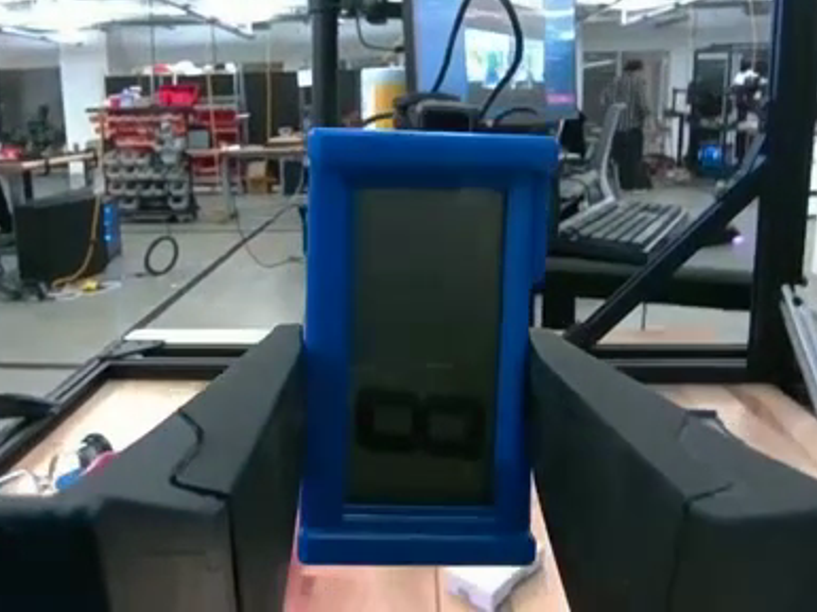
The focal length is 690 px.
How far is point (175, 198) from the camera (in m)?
4.46
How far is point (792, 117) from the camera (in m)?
0.62
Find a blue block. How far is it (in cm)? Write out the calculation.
Location: (429, 351)
Edges: (421, 565), (433, 129)
Span in the image = √((433 - 421)² + (565 - 129)²) = 436 px
Real span ≈ 6.1 cm
Distance = focal length × real span / span in the image = 690 × 6.1 / 436 = 9.7 cm
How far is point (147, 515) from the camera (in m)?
0.04
